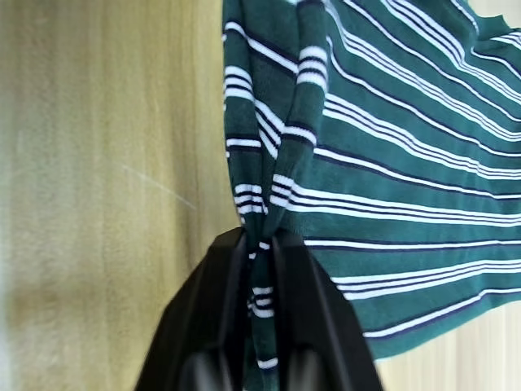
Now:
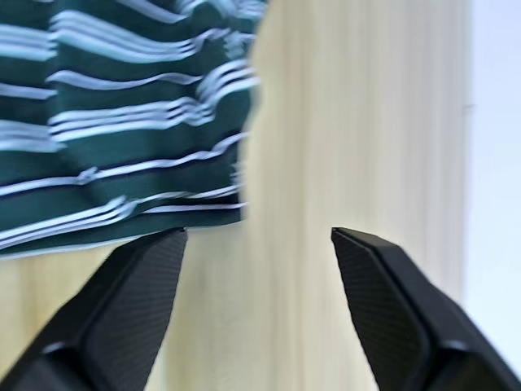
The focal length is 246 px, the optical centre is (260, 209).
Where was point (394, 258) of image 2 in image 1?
on the gripper
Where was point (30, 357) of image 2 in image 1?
on the gripper
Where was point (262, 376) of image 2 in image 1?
out of view
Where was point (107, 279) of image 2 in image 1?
on the gripper
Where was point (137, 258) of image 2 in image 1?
on the gripper
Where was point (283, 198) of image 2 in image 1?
out of view
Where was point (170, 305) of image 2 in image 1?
on the gripper
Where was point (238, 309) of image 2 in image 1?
out of view
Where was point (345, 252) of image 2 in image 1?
on the gripper
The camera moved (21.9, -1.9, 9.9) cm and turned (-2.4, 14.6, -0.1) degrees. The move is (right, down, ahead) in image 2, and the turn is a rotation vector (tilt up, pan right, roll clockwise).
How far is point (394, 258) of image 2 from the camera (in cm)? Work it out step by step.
Match in image 1: it moves with the camera, so can't triangulate
Depth ≈ 6.7 cm
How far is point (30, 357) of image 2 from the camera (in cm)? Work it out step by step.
Match in image 1: it moves with the camera, so can't triangulate
Depth ≈ 4.7 cm
